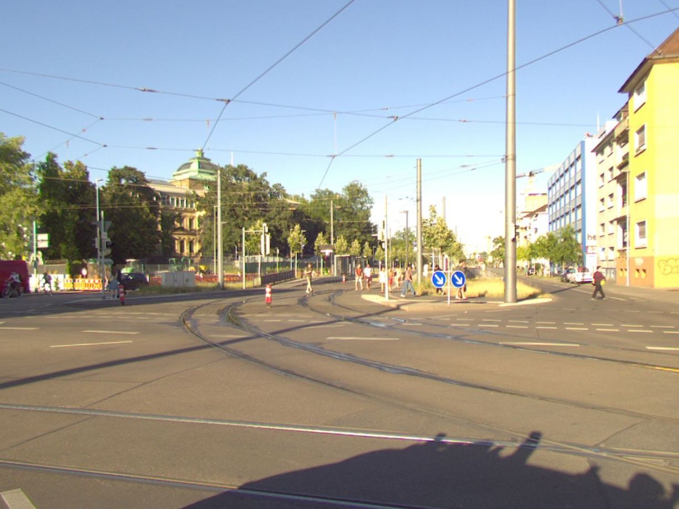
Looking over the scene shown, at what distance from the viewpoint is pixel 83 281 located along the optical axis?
176 feet

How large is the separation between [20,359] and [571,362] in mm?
9134

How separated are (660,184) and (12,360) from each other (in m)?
38.5

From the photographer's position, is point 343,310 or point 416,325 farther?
point 343,310

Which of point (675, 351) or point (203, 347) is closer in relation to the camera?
point (675, 351)

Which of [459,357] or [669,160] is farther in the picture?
[669,160]

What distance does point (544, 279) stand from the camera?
7592 centimetres

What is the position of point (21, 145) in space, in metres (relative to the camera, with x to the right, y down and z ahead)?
(-42.60, -14.13, 74.56)

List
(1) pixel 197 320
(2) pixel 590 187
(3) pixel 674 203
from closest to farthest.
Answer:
(1) pixel 197 320, (3) pixel 674 203, (2) pixel 590 187

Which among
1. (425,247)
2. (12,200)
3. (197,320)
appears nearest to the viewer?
(197,320)

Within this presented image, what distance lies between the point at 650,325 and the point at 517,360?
7467 mm

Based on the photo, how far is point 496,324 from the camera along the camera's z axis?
14277 mm

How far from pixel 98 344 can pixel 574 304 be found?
1857cm

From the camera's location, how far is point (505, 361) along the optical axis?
330 inches

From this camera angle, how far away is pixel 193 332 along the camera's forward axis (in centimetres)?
1387

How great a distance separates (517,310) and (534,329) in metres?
6.41

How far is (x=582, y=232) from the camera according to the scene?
2862 inches

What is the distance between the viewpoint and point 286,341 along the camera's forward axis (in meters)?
11.5

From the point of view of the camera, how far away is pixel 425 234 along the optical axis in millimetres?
43569

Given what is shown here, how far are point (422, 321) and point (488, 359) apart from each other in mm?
6877

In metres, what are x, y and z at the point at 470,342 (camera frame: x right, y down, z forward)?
(2.56, 1.67, 10.62)

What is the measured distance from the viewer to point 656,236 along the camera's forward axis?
36.4 m

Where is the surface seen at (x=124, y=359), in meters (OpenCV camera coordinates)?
(-3.68, 1.76, 9.46)
